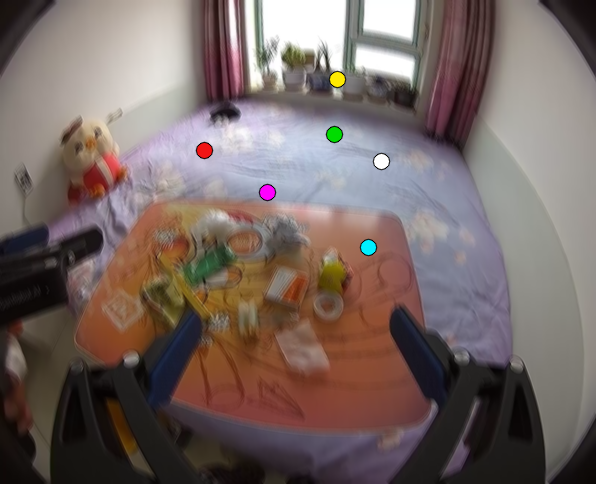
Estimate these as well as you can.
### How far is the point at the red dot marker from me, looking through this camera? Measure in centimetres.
115.2 centimeters

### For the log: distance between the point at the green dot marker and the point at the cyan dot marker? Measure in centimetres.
113.7 centimeters

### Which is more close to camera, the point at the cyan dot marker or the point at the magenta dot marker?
the point at the cyan dot marker

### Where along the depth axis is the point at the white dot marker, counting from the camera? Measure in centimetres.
109.9 centimeters

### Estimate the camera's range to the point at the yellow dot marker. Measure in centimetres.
144.4 centimeters

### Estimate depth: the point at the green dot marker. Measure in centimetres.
128.0 centimeters

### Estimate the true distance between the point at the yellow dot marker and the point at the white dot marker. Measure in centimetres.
94.6 centimeters

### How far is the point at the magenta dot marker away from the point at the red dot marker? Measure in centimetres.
58.8 centimeters

